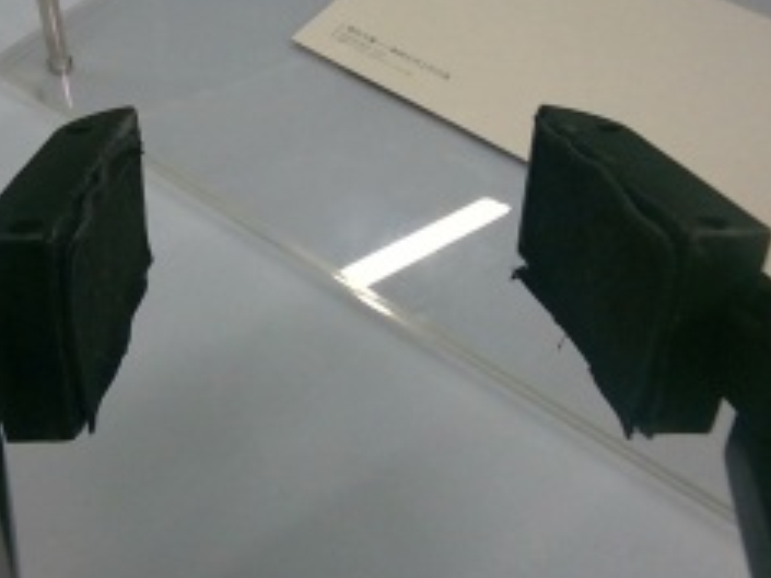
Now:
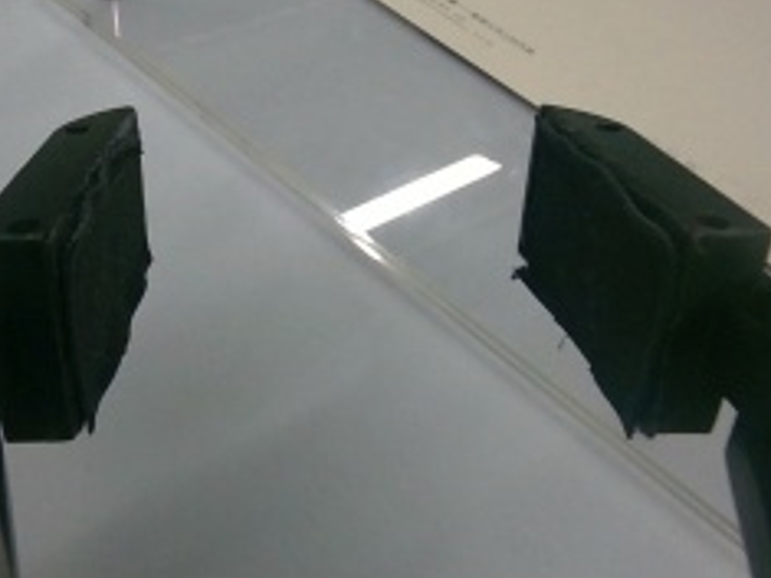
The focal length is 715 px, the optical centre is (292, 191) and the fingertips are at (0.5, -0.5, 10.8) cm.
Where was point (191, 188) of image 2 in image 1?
[166, 246]
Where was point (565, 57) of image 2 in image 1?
[481, 79]
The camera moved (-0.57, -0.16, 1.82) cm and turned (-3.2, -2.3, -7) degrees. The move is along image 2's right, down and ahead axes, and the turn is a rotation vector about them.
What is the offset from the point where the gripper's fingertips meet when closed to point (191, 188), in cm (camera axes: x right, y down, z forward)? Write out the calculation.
Match in image 1: (166, 246)
Lens distortion: small
With the camera's turn undone = (166, 246) rotated by (3.2, 2.3, 7) degrees = (192, 192)
Disparity in y = 192 - 188 = 4 px, too small to triangulate
Depth by eye ~ 17.4 cm
Right of the camera = (x - centre x) * depth / focal length = (191 - 292) * 17.4 / 715 = -2.5 cm
Down from the camera = (y - centre y) * depth / focal length = (188 - 191) * 17.4 / 715 = -0.1 cm
From the fingertips = (right, down, depth) - fingertips = (-2.5, -0.1, 17.4) - (0.5, -0.5, 10.8) = (-3.0, 0.4, 6.6) cm
If I closed now, would that point be between the fingertips? no
